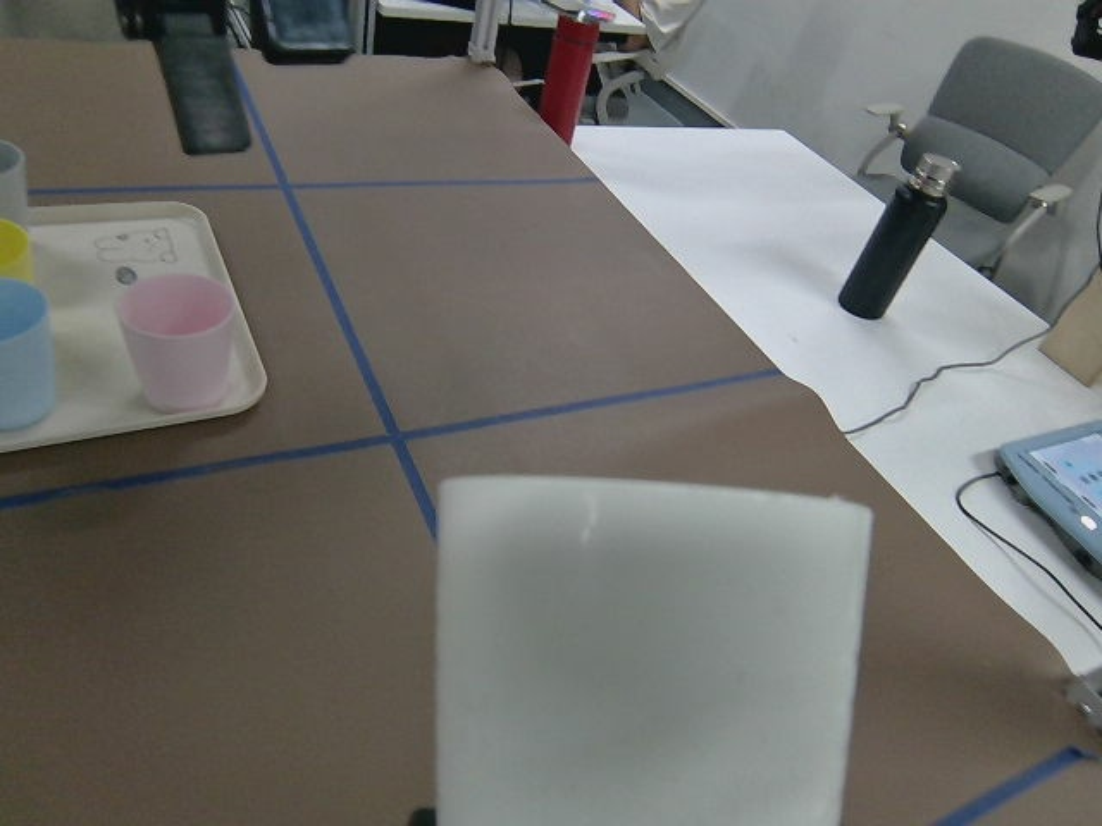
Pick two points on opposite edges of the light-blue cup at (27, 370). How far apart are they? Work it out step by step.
Physical size: about 9.6 cm
Edge pixels: (27, 284), (27, 425)
Size in pixels = 425 - 284 = 141 px
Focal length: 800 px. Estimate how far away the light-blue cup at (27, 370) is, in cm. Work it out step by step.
Distance = focal length * physical size / size in pixels = 800 * 9.6 / 141 = 54.5 cm
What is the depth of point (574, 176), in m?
1.03
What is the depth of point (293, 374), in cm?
64.7
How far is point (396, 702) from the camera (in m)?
0.46
